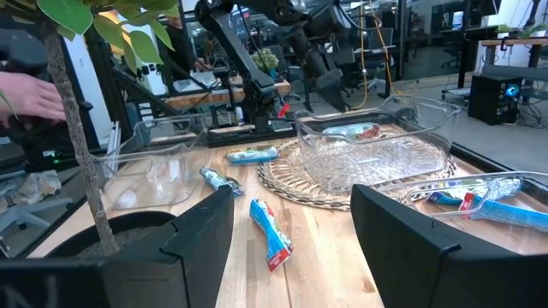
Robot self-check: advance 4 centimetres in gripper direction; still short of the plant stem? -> yes
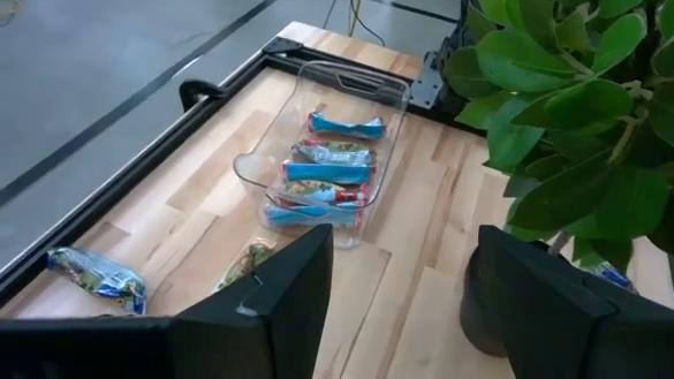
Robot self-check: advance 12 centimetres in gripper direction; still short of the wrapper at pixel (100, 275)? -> yes
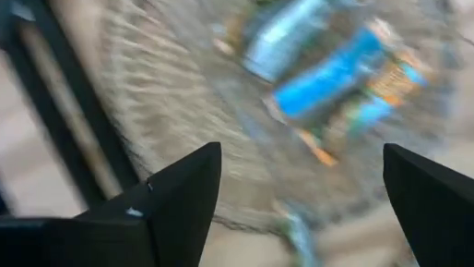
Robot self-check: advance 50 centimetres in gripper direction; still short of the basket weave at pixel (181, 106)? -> no
